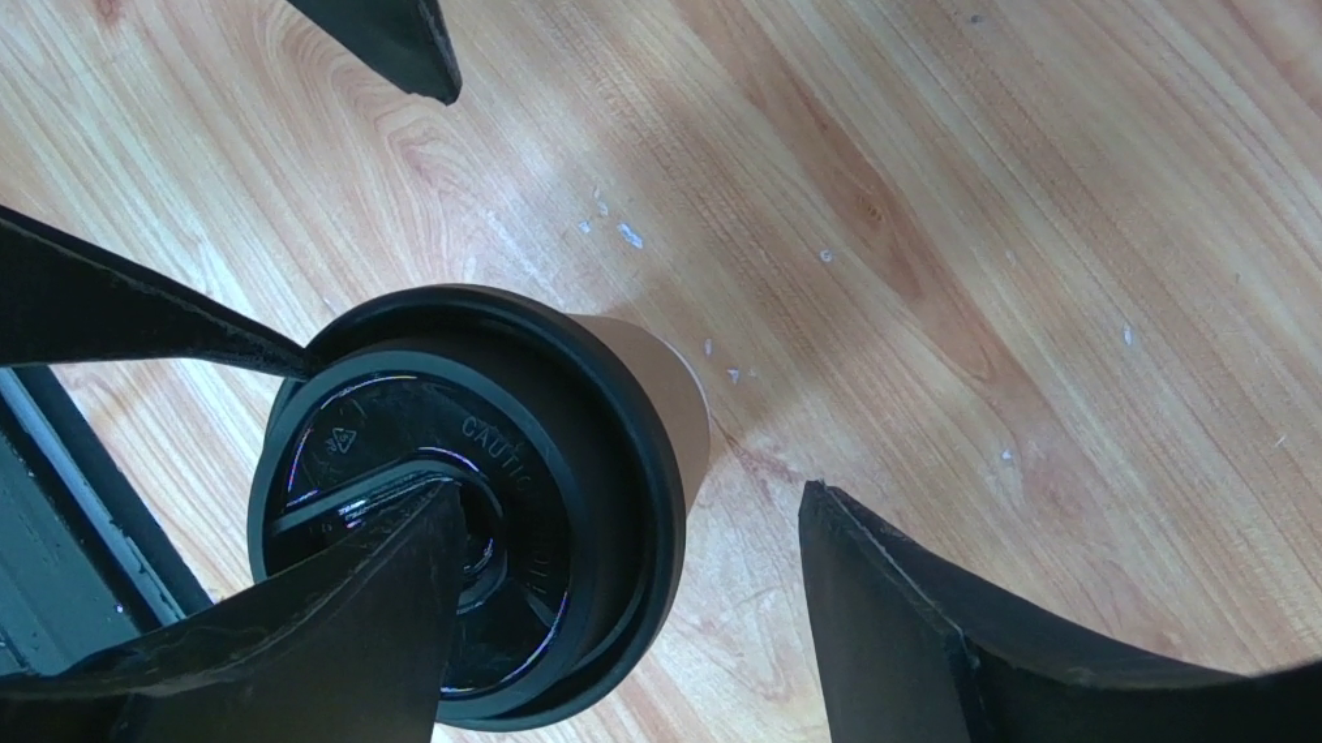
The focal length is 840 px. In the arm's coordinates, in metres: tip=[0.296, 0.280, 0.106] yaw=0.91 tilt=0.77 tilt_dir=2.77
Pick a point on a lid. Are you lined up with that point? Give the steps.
Lid: at (583, 451)
Where the gripper would land if lowered vertically: (629, 505)
Offset right in the picture ~ -0.007 m
Offset up in the picture ~ 0.010 m
Picture right, in the arm's axes = (cos(yaw), sin(yaw)) = (cos(0.91), sin(0.91)) = (0.614, 0.790)
Picture up, in the arm's axes = (-sin(yaw), cos(yaw)) = (-0.790, 0.614)
Move = offset right * picture right + offset up * picture up = -0.007 * (0.614, 0.790) + 0.010 * (-0.790, 0.614) = (-0.012, 0.001) m
Target = tip + move = (0.296, 0.280) + (-0.012, 0.001) = (0.284, 0.281) m
Length of the move = sqrt((-0.012)**2 + 0.001**2) = 0.012 m
Lined up (within 0.02 m)? 0.012 < 0.02, so yes
